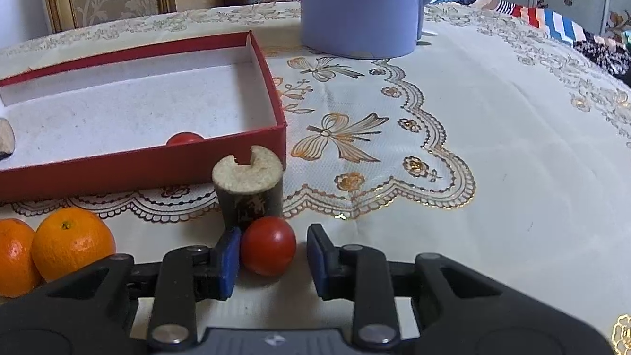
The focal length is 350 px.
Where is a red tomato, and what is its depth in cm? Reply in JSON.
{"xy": [269, 240], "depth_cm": 13.3}
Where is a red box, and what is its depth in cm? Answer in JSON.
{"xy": [72, 115], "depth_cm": 29.8}
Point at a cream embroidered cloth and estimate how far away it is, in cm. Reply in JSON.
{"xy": [489, 149], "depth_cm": 22.3}
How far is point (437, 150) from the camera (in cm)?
22.6
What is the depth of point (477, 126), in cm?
24.8
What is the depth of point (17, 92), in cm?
33.0
